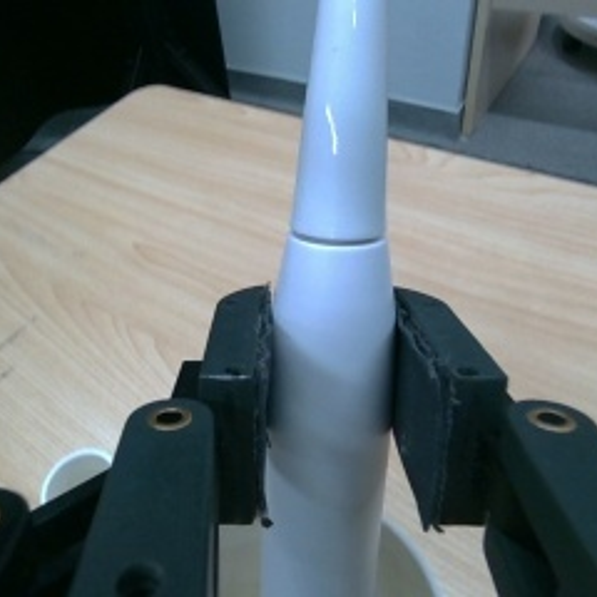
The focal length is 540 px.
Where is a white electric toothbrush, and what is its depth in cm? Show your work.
Location: (334, 297)
Endpoints: (277, 296), (391, 301)
Size in the image = √((391 - 277)² + (301 - 296)²) = 114 px
Real size ≈ 1.9 cm
Distance from the camera = focal length × real size / size in the image = 540 × 1.9 / 114 = 9.0 cm
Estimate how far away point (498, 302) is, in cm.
29.8
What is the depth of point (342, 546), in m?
0.096
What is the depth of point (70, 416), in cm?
28.4
